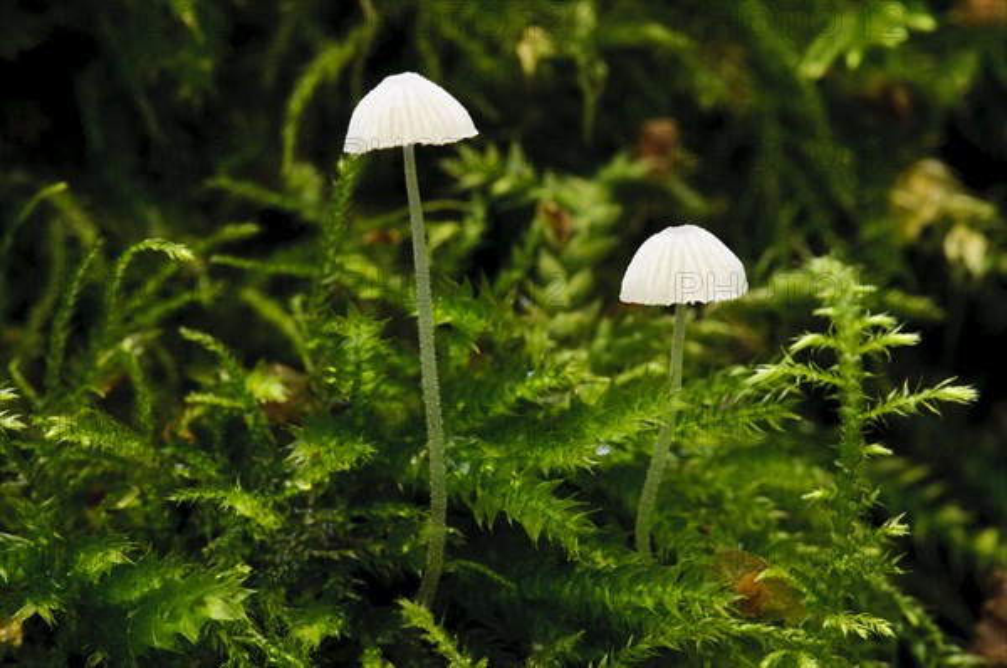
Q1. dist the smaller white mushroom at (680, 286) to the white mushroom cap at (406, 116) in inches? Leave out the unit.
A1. 0.9

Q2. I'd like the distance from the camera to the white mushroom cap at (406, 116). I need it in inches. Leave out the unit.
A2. 4.3

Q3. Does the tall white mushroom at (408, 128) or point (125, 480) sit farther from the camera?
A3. point (125, 480)

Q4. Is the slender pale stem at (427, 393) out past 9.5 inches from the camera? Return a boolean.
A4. false

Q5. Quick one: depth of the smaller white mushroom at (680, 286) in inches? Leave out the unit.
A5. 4.5

